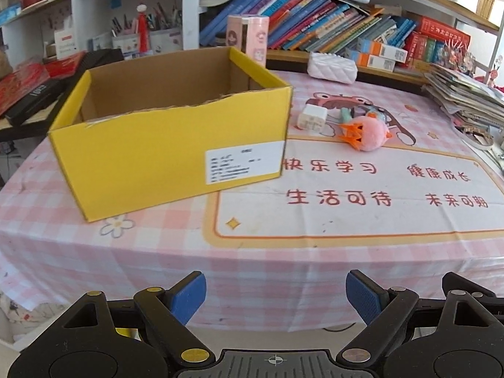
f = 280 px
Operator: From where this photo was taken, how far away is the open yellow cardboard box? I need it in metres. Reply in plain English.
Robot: That's 0.243 m.
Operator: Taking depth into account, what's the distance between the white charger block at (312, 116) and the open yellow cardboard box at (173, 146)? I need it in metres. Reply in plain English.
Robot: That's roughly 0.249 m.
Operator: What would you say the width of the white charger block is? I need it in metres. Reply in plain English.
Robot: I'd say 0.044 m.
